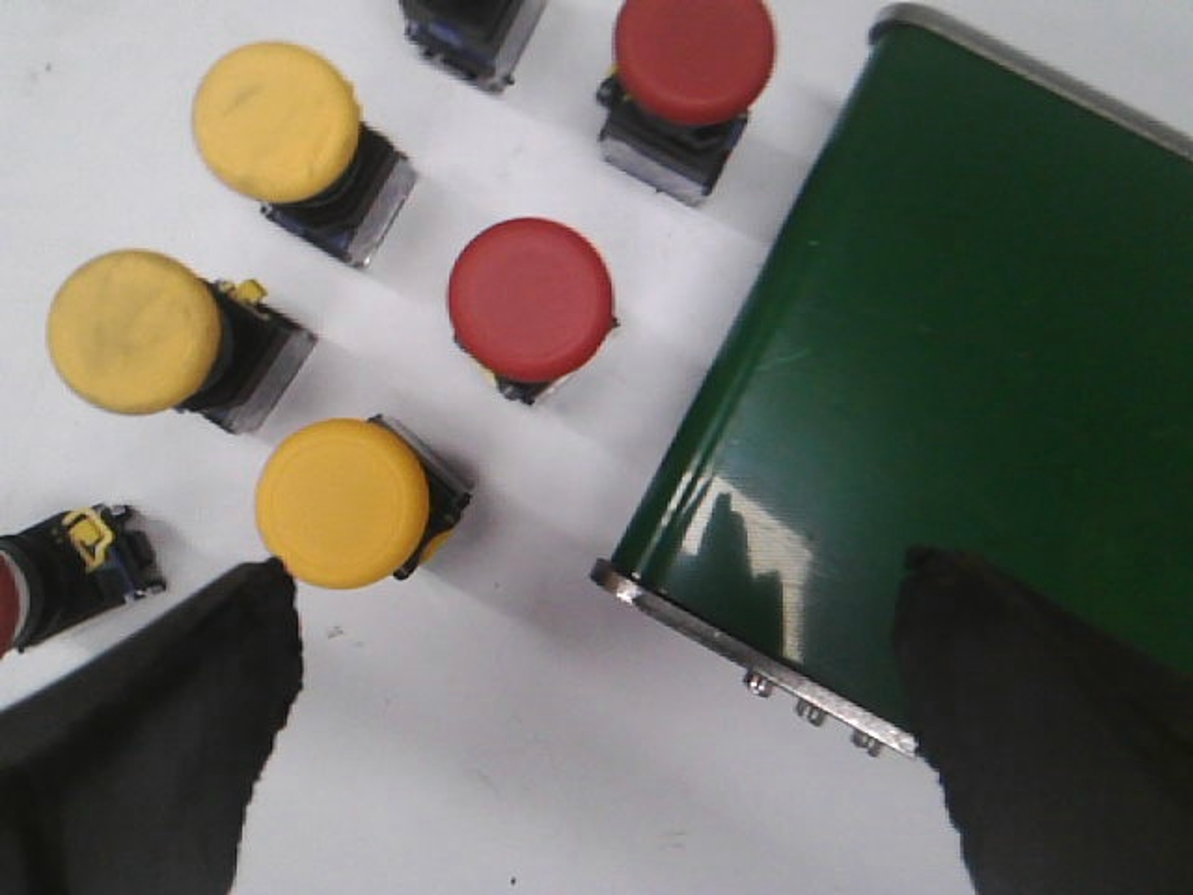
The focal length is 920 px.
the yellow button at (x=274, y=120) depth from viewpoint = 21.2 cm.
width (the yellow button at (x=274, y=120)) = 3.7 cm.
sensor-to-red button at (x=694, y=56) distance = 21.3 cm.
